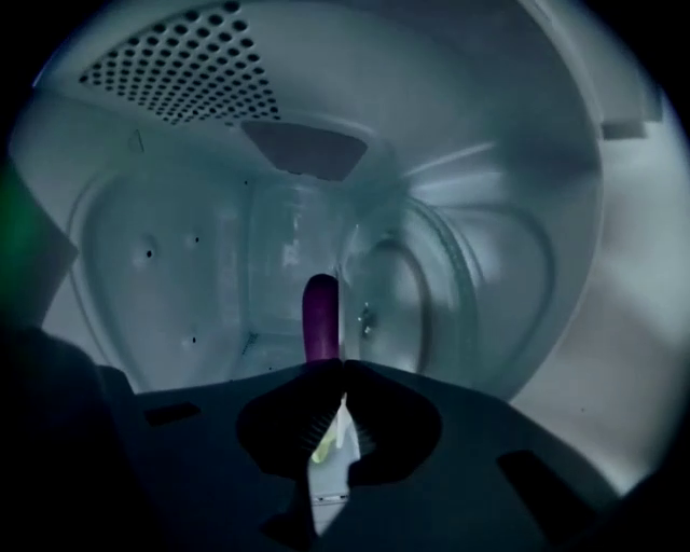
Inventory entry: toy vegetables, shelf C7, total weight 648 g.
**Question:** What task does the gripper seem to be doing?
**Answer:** Picking up or placing the purple object

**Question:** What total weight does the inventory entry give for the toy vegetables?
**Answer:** The entry gives a total weight of 648 g.

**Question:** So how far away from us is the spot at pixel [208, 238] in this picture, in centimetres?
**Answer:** 16.0 centimetres.

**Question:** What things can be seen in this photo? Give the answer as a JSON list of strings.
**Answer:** ["black gripper", "purple rounded object like an eggplant", "pale enclosure with rounded panels", "panel of small dark holes"]

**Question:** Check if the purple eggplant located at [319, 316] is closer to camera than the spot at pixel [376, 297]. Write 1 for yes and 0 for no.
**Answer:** 1

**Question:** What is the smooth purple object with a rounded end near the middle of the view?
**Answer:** It looks like an eggplant.

